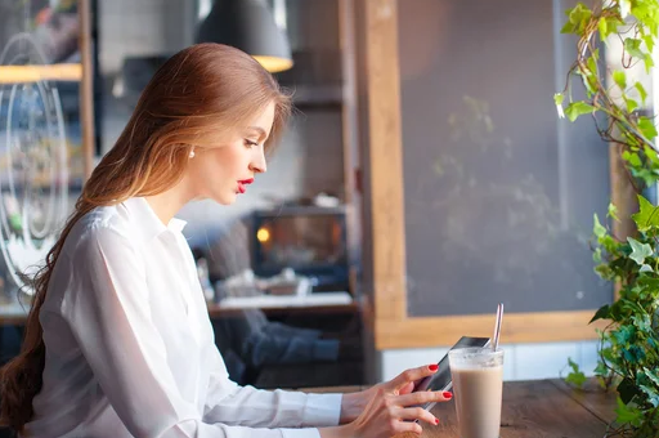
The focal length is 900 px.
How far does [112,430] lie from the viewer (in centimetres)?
161

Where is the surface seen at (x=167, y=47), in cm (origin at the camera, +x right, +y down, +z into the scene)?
(-101, -108, 564)

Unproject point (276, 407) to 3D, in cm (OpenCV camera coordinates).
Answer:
(-11, 38, 181)

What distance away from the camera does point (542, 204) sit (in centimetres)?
319

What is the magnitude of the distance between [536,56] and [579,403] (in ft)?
5.43

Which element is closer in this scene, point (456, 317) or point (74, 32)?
point (456, 317)

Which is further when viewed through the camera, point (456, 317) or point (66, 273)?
point (456, 317)

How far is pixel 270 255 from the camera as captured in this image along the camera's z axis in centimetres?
557

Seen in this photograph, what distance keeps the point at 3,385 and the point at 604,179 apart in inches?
87.5

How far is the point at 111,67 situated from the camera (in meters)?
5.43

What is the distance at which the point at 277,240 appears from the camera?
570 centimetres

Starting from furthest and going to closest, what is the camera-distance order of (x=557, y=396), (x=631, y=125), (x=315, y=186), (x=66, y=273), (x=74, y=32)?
1. (x=315, y=186)
2. (x=74, y=32)
3. (x=557, y=396)
4. (x=66, y=273)
5. (x=631, y=125)

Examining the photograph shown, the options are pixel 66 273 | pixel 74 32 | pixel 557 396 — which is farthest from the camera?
pixel 74 32

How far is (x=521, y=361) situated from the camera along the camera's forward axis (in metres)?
3.16

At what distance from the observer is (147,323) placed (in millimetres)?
1486

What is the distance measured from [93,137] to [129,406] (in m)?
2.80

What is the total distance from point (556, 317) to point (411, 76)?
1000 mm

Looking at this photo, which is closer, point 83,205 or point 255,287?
point 83,205

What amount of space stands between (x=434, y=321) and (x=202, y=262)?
2132 millimetres

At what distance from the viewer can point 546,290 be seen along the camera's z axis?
3.20 meters

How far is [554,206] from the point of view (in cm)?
319

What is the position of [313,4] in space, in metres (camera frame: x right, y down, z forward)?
(-0.09, -1.15, 4.80)

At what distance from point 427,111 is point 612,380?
1437 mm
